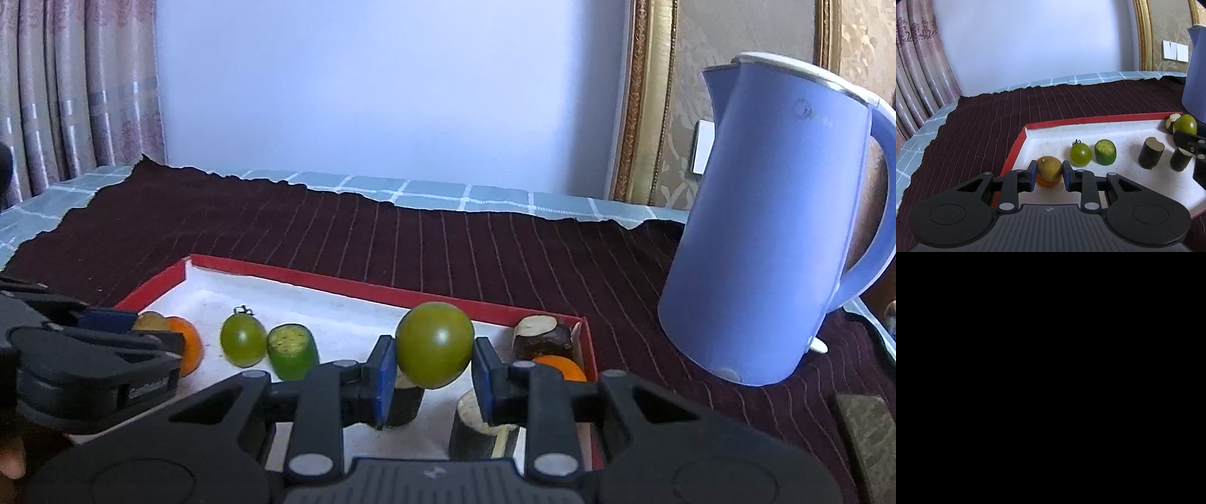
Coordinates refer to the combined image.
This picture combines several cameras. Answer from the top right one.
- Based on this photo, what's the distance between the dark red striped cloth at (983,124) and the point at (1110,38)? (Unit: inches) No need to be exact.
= 27
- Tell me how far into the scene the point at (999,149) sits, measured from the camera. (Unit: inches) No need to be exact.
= 11
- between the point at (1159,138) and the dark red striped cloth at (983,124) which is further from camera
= dark red striped cloth at (983,124)
